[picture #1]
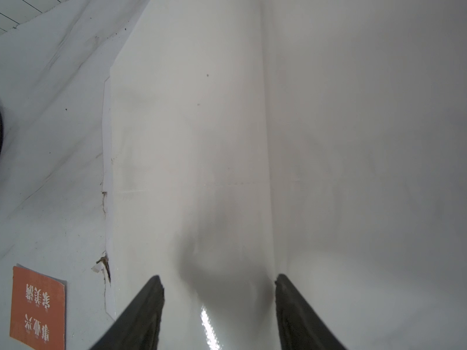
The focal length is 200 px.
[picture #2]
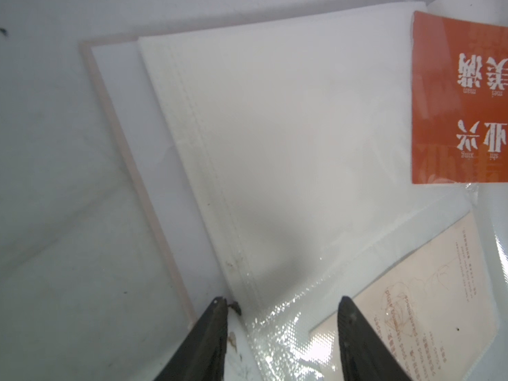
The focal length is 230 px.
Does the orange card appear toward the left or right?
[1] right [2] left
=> [1] right
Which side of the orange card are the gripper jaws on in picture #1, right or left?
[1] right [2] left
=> [1] right
